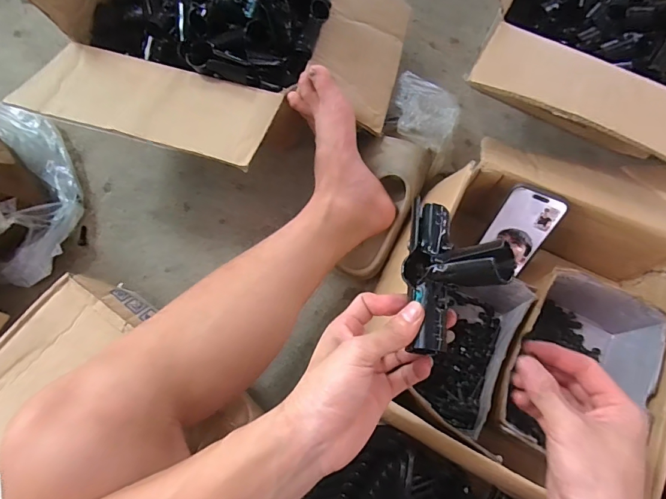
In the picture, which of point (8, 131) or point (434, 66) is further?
point (434, 66)

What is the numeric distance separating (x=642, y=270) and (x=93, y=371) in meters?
0.65

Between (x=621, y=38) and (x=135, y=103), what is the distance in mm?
727

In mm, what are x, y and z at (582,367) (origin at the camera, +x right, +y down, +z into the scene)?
(200, 95, 328)

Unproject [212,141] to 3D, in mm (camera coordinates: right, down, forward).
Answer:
(-141, -126, 477)

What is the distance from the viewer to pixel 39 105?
476 millimetres

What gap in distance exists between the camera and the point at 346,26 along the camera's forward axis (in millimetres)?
581

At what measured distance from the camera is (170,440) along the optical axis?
13.90 inches

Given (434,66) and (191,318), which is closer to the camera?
(191,318)

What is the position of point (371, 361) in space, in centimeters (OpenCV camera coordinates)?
(2.7, 7.9, 28.8)

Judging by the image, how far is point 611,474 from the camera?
266 mm

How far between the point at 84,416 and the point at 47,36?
68.8 centimetres

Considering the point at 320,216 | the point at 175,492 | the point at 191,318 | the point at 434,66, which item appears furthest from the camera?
the point at 434,66

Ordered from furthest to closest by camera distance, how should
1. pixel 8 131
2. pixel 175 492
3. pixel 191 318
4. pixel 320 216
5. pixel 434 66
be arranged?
1. pixel 434 66
2. pixel 8 131
3. pixel 320 216
4. pixel 191 318
5. pixel 175 492

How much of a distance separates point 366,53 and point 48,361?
1.852ft

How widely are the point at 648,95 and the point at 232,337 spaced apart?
613 millimetres

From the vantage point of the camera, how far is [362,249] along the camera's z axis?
573 millimetres

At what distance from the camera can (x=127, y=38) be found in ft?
1.90

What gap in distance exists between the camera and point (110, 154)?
0.65 m

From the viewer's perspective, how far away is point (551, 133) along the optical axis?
682 millimetres

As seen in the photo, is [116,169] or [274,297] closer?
[274,297]

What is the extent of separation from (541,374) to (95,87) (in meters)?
0.58

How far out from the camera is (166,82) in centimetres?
52.7
